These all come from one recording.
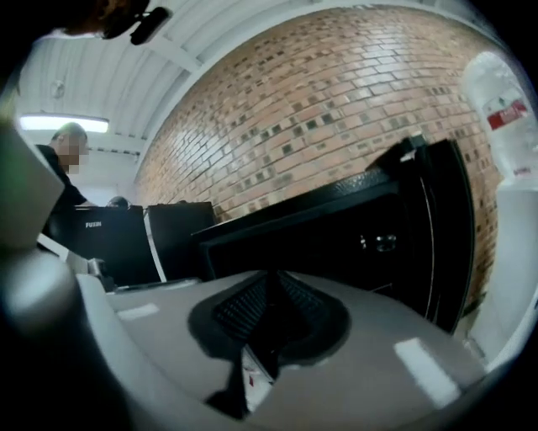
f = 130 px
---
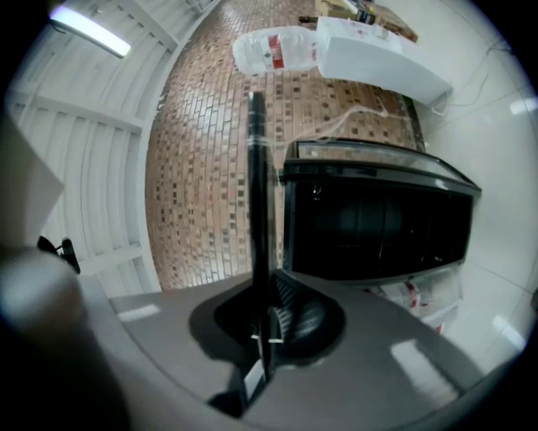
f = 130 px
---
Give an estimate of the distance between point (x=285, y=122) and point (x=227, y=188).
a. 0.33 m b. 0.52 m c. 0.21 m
b.
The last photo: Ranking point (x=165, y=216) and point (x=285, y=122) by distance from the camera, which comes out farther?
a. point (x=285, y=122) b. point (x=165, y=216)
b.
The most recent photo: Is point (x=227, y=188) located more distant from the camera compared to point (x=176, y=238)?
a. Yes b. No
b.
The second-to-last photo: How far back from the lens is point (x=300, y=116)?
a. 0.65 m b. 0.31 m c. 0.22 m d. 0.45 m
d.
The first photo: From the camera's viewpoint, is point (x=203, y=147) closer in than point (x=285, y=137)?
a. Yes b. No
b.
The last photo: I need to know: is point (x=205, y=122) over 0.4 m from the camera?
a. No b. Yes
b.
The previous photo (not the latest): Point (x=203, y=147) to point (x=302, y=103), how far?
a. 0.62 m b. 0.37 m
a.
